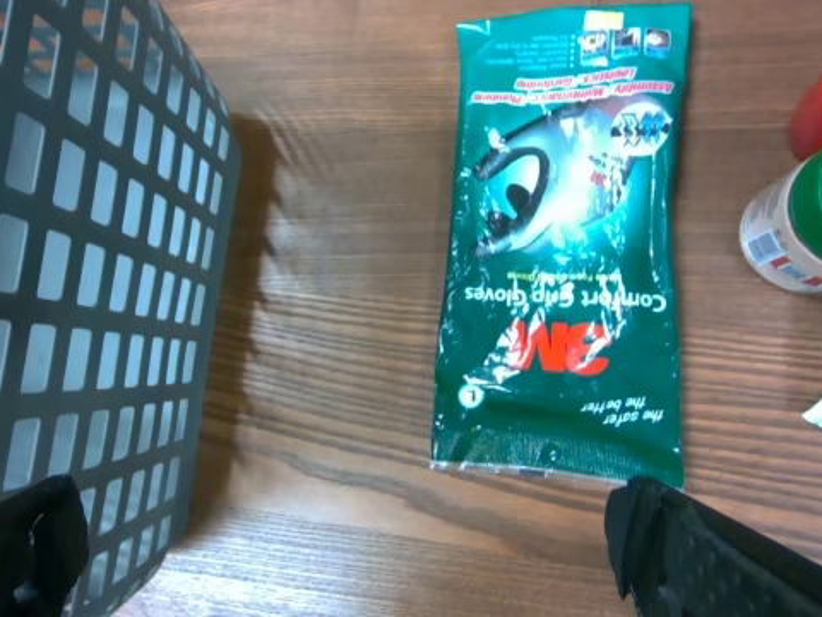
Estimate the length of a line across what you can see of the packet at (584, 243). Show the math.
Actual size ≈ 12.6 cm
Edge pixels: (450, 242), (670, 245)
Apparent size = √((670 - 450)² + (245 - 242)²) = 220 px
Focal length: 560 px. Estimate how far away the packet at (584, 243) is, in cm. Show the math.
Depth = focal length × actual size / apparent size = 560 × 12.6 / 220 = 32.1 cm
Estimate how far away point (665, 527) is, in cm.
8.2
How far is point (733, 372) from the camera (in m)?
0.32
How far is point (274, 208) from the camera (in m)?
0.41
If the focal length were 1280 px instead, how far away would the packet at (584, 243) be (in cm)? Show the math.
Depth = focal length × actual size / apparent size = 1280 × 12.6 / 220 = 73.3 cm
